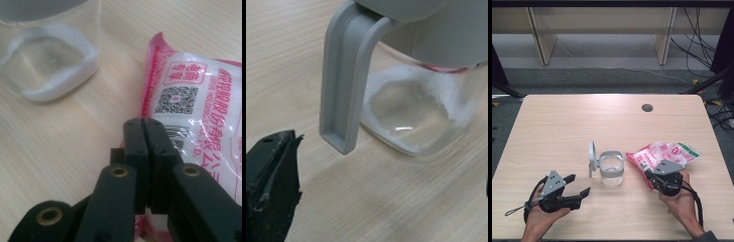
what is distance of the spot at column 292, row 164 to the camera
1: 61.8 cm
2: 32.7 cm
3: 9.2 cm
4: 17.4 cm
3
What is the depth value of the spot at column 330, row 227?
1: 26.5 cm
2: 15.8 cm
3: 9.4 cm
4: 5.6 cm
2
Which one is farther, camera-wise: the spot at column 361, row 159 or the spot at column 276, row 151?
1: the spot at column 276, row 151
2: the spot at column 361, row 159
2
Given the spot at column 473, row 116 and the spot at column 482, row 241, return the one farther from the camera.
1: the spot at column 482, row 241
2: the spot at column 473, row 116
2
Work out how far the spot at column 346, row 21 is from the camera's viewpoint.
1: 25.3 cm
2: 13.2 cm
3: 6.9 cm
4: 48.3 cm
2
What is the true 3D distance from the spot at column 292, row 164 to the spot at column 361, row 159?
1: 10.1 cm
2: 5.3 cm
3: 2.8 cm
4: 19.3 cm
1
